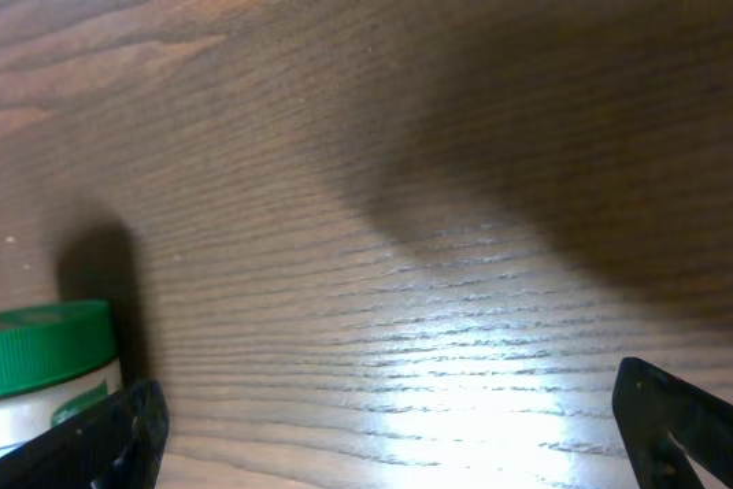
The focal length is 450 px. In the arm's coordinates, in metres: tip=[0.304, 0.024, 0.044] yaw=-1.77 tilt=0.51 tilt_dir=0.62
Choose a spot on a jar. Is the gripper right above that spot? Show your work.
Jar: at (30, 356)
Spot straight below the gripper: (444, 335)
Offset right in the image ≈ -0.142 m
Offset up in the image ≈ -0.013 m
Image right, in the arm's axes = (cos(yaw), sin(yaw)) = (cos(-1.77), sin(-1.77)) = (-0.198, -0.980)
Image up, in the arm's axes = (-sin(yaw), cos(yaw)) = (0.980, -0.198)
Move = offset right * image right + offset up * image up = -0.142 * (-0.198, -0.980) + (-0.013) * (0.980, -0.198) = (0.015, 0.142) m
Goal = tip + move = (0.304, 0.024) + (0.015, 0.142) = (0.319, 0.166) m
Distance to move = sqrt(0.015^2 + 0.142^2) = 0.143 m
Lined up (within 0.02 m)? 0.143 >= 0.02, so no
